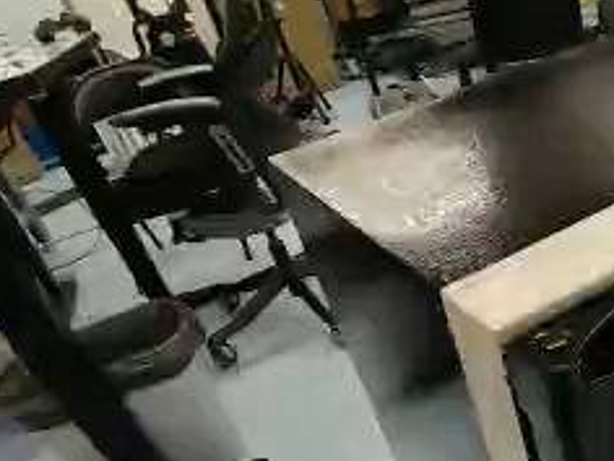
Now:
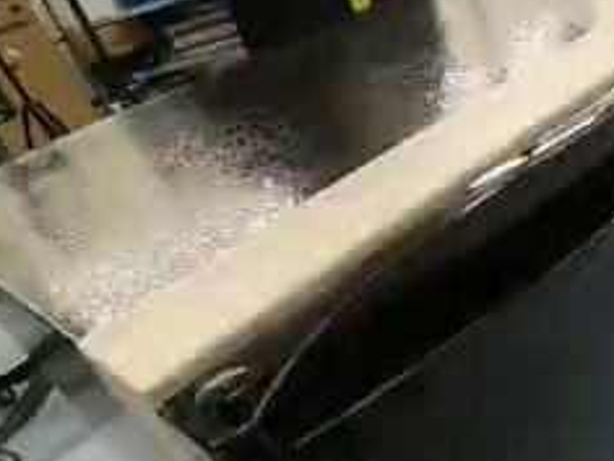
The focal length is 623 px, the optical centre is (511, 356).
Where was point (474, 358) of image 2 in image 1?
out of view
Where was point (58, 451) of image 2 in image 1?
[266, 355]
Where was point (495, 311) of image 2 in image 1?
out of view
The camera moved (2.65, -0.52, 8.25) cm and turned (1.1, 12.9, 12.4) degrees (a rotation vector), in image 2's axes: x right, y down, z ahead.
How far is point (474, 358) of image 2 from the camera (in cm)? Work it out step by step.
In image 1: out of view, so can't triangulate
Depth ≈ 18.1 cm
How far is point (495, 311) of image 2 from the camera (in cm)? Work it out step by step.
In image 1: out of view, so can't triangulate
Depth ≈ 18.3 cm
